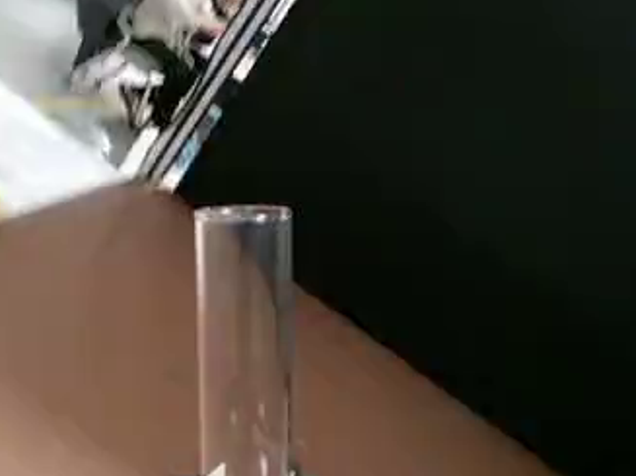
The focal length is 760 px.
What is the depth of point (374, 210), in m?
1.326
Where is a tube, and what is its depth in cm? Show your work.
Position in the image: (242, 239)
Opposite edges: (202, 468), (290, 468)
Size in pixels = 290 − 202 = 88 px
True size ≈ 1.6 cm
Distance from the camera = focal length × true size / size in pixels = 760 × 1.6 / 88 = 13.8 cm
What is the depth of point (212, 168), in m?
1.360
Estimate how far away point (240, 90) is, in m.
1.318
